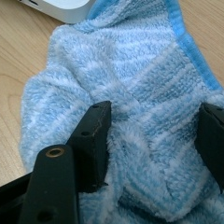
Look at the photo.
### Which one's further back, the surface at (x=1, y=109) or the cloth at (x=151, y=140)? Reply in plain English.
The surface at (x=1, y=109) is further.

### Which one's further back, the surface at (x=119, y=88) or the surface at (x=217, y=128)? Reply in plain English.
The surface at (x=119, y=88) is further.

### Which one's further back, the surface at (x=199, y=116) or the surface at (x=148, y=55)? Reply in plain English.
The surface at (x=148, y=55) is further.

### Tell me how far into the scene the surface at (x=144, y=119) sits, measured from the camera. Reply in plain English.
0.098 m.

